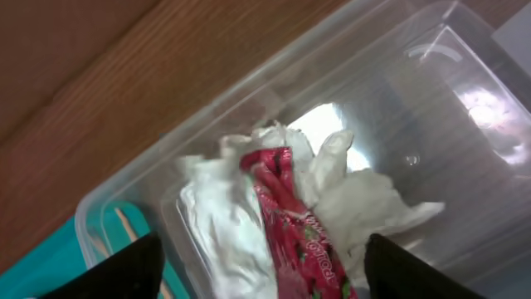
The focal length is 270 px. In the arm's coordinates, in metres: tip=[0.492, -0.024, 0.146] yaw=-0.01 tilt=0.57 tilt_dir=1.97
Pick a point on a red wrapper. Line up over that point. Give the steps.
Red wrapper: at (312, 277)
Going straight down, the gripper lands at: (299, 208)
Gap right in the image: about 0.009 m
Gap up in the image: about -0.046 m
Image right, in the arm's axes = (cos(yaw), sin(yaw)) = (cos(-0.01), sin(-0.01)) = (1.000, -0.010)
Image up, in the arm's axes = (-sin(yaw), cos(yaw)) = (0.010, 1.000)
Move = gap right * image right + gap up * image up = 0.009 * (1.000, -0.010) + (-0.046) * (0.010, 1.000) = (0.009, -0.046) m
New position = tip + move = (0.492, -0.024) + (0.009, -0.046) = (0.501, -0.070) m
Length of the move = sqrt(0.009^2 + (-0.046)^2) = 0.047 m
Lined up to begin with (within 0.02 m)? 0.047 >= 0.02, so no
